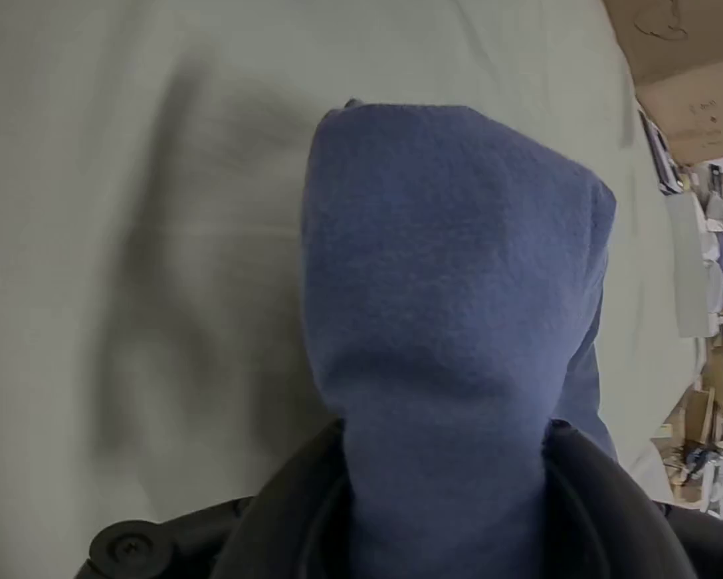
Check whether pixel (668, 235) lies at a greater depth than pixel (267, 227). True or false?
true
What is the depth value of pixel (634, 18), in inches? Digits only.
19.4
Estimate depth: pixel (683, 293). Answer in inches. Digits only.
20.0
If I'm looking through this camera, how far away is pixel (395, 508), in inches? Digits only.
2.8
